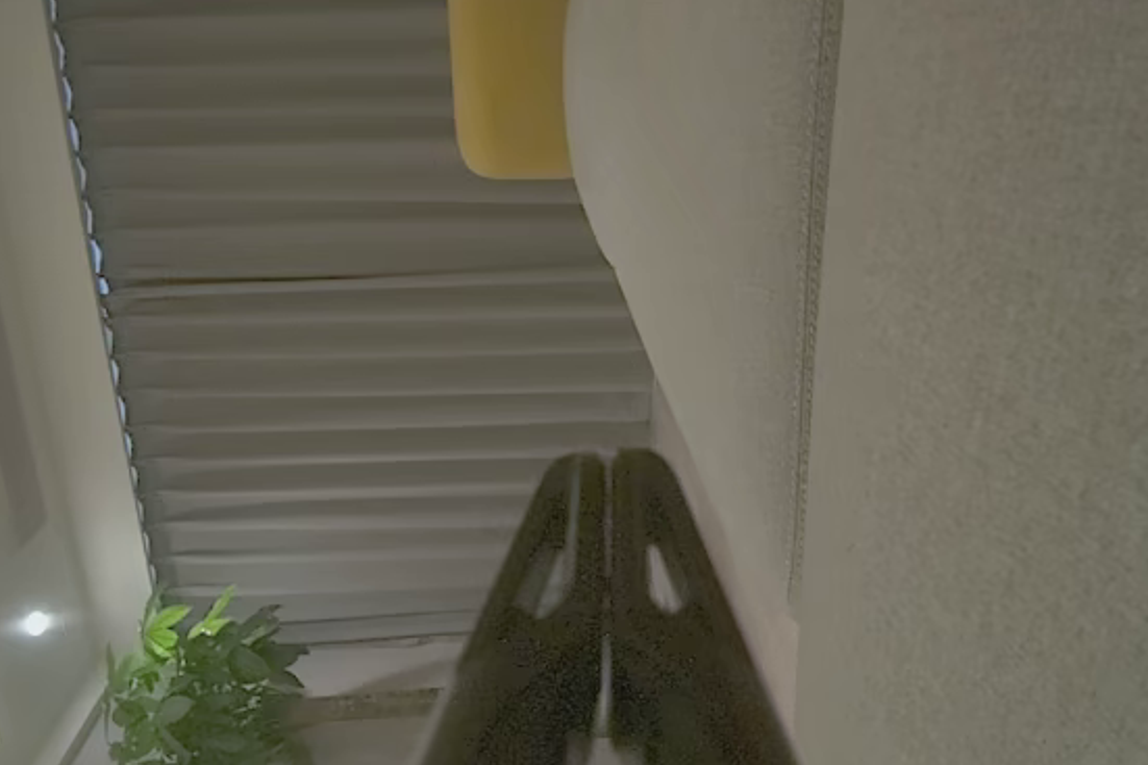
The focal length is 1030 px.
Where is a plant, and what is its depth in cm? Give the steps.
Position in the image: (203, 686)
Edge pixels: (108, 727), (292, 713)
Apparent size = √((292 - 108)² + (727 - 713)²) = 185 px
Actual size ≈ 59.3 cm
Depth = focal length · actual size / apparent size = 1030 · 59.3 / 185 = 330.2 cm
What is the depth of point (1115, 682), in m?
0.191
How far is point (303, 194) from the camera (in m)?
3.698
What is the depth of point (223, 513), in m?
4.114
